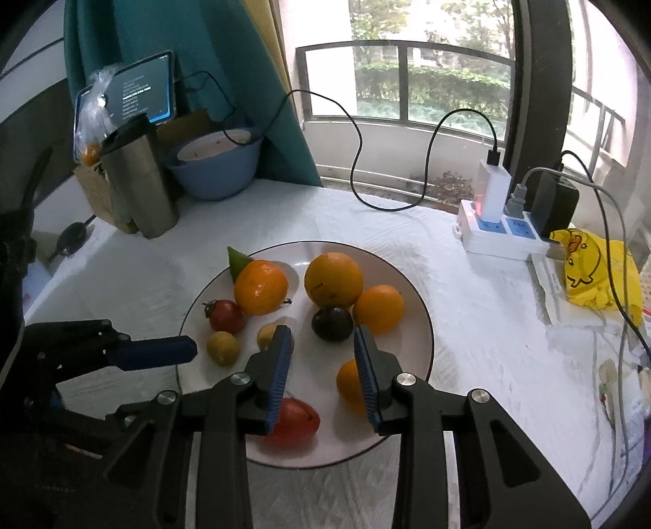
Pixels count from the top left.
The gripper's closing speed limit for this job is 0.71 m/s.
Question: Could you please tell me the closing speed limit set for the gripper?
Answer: 0.71 m/s

Question: From where this photo was taken, how far away is the white plate at (x=411, y=358)? Roughly is fine. Reply in plain English.
Answer: The white plate at (x=411, y=358) lies at roughly 14 centimetres from the camera.

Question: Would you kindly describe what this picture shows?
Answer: Black gripper jaws reach toward a plate of assorted fruit on a white-covered table, with a blue bowl, a power strip and cables nearby and a window behind.

Question: Estimate depth: the steel tumbler at (x=140, y=179). Roughly is fine. Reply in plain English.
Answer: As far as I can tell, the steel tumbler at (x=140, y=179) is 24 centimetres from the camera.

Question: How far away from the viewer does the oranges at (x=334, y=279) sit? Roughly is fine. Reply in plain English.
Answer: From where the picture was taken, the oranges at (x=334, y=279) are about 17 centimetres away.

Question: camera to the tablet at (x=143, y=92) distance pls
Roughly is fine. Reply in plain English.
Answer: The tablet at (x=143, y=92) sits 30 centimetres from the camera.

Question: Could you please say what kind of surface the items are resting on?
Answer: They are resting on a table with a wrinkled white covering.

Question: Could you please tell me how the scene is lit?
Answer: Daylight comes in through the bright window at the back.

